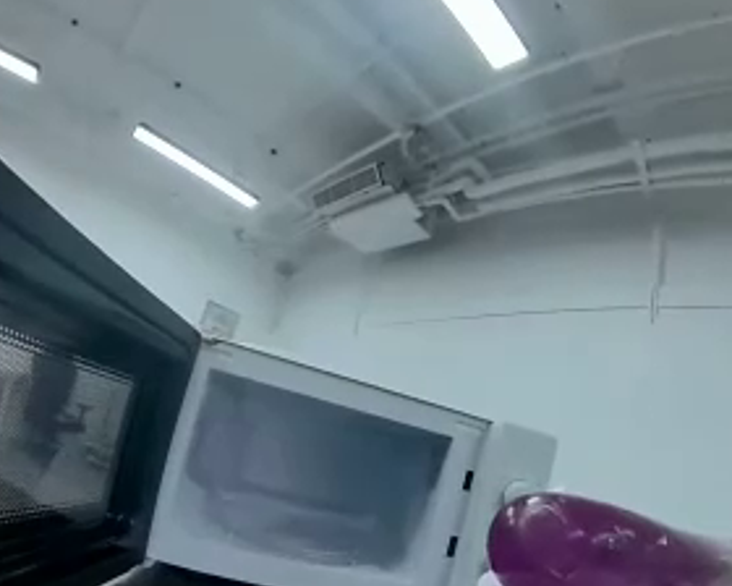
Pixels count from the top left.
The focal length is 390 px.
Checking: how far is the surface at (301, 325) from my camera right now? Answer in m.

4.618m

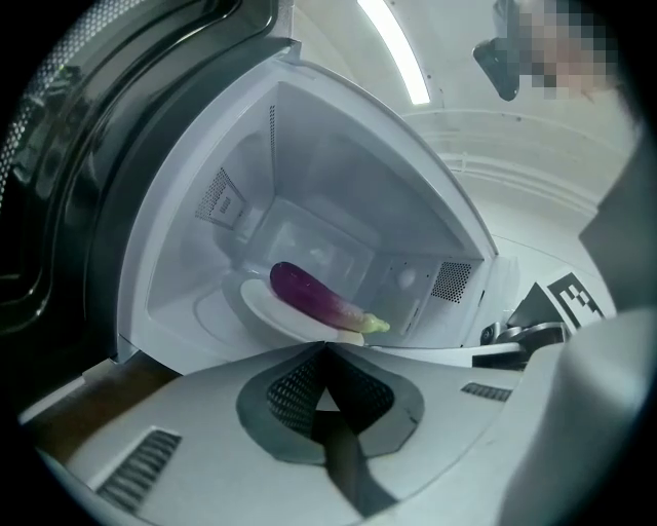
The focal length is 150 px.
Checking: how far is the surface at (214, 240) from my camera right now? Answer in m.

0.179m

